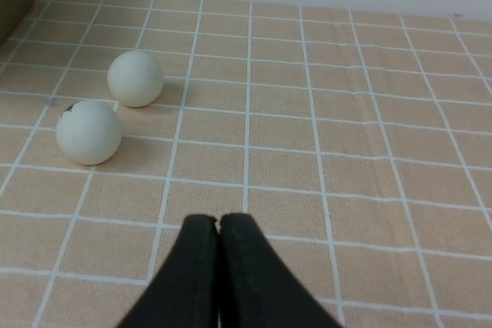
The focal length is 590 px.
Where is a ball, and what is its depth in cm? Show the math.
Location: (90, 127)
Endpoints: (55, 133), (121, 133)
Size in pixels = 121 - 55 = 66 px
True size ~ 3.9 cm
Distance = focal length * true size / size in pixels = 590 * 3.9 / 66 = 34.9 cm
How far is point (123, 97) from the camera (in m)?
0.41
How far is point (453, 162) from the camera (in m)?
0.40
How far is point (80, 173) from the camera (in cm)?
36.7
